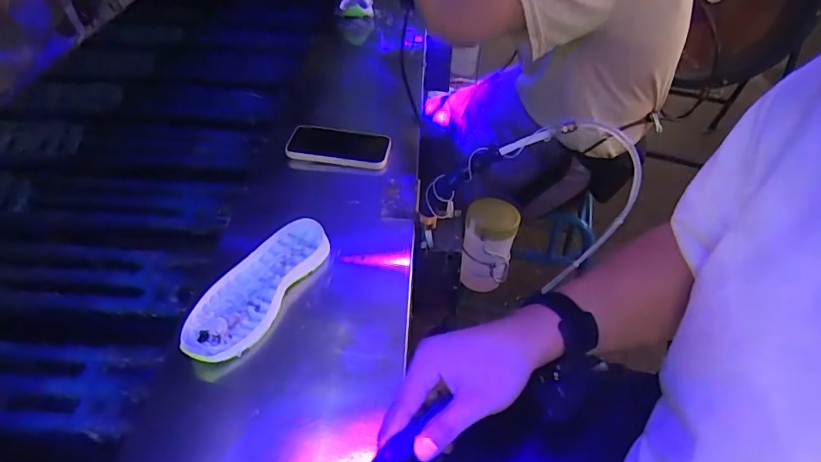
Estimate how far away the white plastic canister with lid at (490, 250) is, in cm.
69.3
